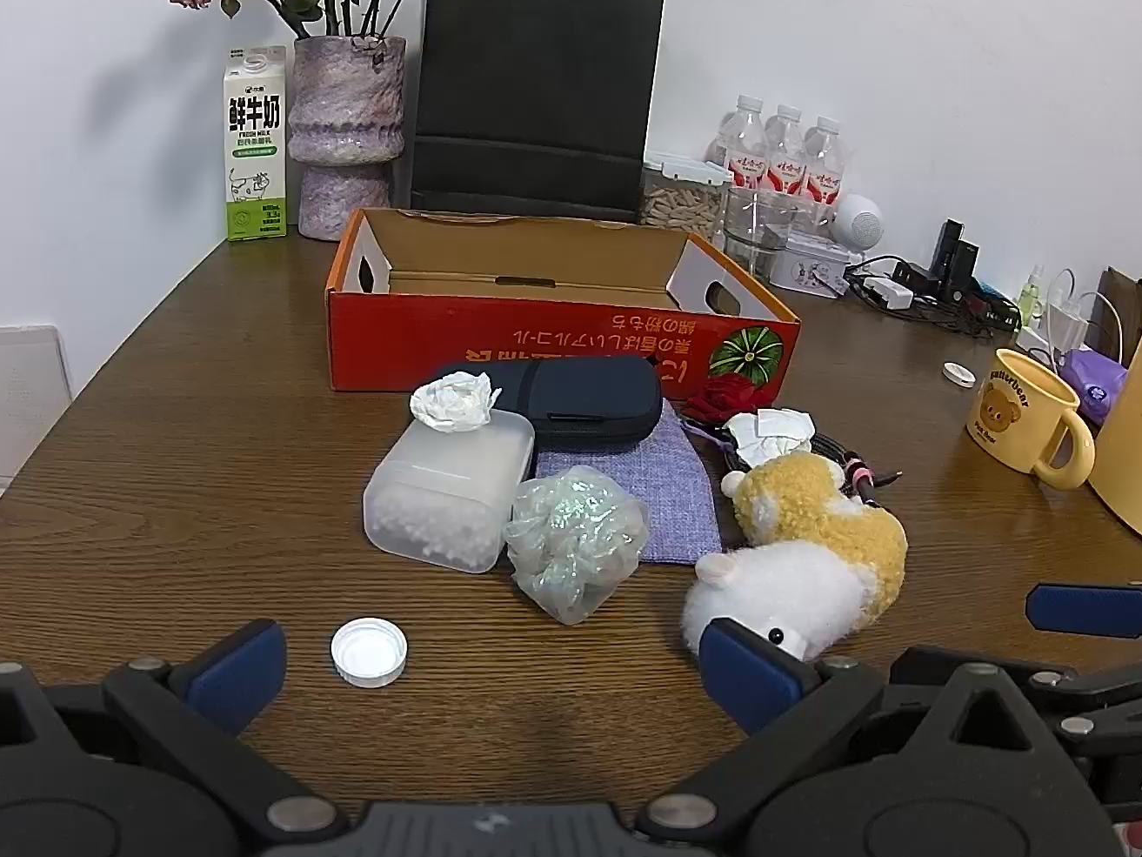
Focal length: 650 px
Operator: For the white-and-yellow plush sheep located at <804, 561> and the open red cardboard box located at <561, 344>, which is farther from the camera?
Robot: The open red cardboard box is further.
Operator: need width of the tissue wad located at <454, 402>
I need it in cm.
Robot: 4.1 centimetres wide.
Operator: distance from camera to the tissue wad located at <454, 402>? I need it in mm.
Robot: Maybe 316 millimetres.
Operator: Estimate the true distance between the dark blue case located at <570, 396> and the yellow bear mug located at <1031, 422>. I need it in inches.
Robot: About 16.5 inches.
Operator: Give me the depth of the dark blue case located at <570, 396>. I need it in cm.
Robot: Roughly 35.4 centimetres from the viewpoint.
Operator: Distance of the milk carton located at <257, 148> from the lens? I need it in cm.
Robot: Approximately 65.1 centimetres.
